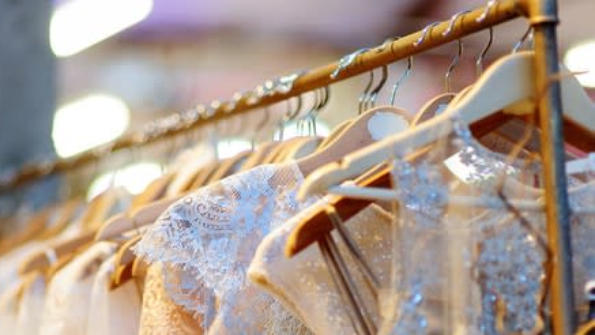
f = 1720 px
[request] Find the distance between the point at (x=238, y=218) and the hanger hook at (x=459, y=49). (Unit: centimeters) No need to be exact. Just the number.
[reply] 32
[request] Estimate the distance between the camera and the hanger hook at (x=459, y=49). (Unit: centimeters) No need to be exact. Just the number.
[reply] 199
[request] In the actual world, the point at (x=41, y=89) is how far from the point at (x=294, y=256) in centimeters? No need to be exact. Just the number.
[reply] 196
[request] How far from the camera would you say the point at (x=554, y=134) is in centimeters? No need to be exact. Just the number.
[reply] 175
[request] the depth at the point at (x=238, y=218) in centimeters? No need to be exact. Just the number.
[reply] 203
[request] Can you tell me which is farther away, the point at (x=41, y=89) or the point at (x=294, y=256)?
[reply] point at (x=41, y=89)
